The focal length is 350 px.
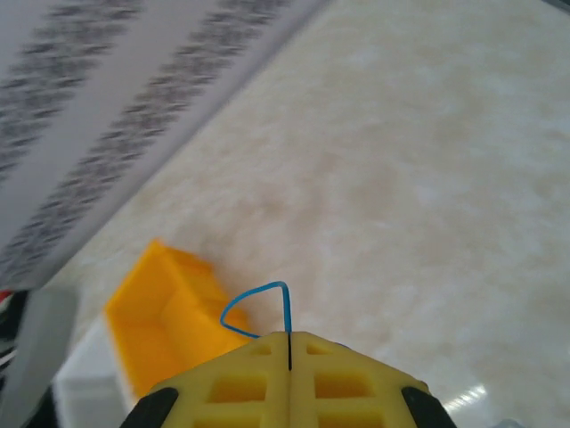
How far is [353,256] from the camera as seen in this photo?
35.3cm

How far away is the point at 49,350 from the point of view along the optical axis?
1.884ft

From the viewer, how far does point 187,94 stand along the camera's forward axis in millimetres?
531

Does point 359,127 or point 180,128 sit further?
point 180,128

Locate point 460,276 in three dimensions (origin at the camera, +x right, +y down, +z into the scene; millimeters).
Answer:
(147, 50, 293)

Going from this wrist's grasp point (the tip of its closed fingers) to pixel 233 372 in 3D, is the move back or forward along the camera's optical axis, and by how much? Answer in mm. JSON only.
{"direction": "back", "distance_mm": 23}

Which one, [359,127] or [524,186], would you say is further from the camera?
[359,127]

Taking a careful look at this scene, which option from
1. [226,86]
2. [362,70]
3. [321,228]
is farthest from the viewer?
[226,86]

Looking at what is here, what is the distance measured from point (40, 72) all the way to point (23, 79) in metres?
0.02

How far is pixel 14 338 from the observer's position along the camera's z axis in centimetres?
55.7

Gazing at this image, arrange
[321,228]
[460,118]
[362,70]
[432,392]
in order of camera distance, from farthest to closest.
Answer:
[362,70] > [321,228] > [460,118] > [432,392]

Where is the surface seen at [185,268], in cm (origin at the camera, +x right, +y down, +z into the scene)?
(-11.6, 5.9, 40.7)

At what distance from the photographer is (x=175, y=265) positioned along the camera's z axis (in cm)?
38.9

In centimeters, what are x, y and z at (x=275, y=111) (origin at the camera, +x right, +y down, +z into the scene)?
(-1.3, -14.6, 48.4)

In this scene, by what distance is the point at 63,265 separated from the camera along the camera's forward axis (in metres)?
0.71

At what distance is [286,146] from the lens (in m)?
0.45

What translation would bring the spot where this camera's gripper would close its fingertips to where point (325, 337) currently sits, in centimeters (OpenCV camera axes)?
(3.9, 8.2, 25.0)

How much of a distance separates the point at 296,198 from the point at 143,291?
22.8 cm

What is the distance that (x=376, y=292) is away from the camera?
32.8cm

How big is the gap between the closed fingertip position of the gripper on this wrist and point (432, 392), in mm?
242

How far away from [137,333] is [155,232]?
0.577 ft

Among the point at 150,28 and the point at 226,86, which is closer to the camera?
the point at 150,28

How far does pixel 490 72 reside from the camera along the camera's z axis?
0.33 metres

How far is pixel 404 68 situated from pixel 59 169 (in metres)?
0.53

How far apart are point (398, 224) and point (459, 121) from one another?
11.4 centimetres

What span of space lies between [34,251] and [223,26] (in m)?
0.54

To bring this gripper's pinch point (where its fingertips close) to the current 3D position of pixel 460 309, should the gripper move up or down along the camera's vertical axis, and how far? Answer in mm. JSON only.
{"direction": "down", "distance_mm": 40}
